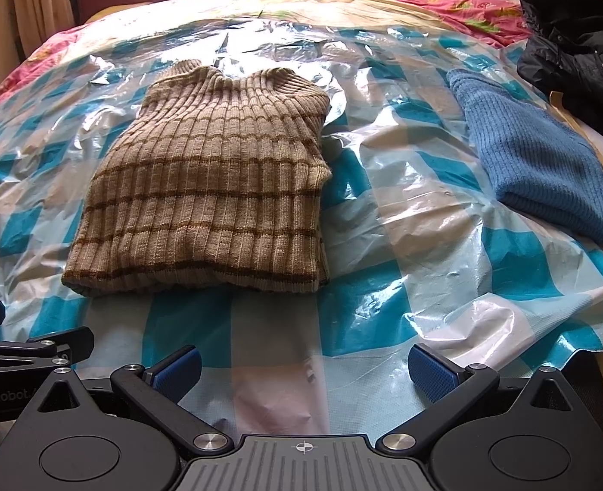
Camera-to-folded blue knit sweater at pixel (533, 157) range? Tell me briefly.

24.2 cm.

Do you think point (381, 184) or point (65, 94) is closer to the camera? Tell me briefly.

It's point (381, 184).

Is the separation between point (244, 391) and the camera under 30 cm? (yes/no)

Yes.

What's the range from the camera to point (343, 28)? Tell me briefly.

Looks like 54.2 cm.

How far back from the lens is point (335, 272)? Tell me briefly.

Its depth is about 20.3 cm.

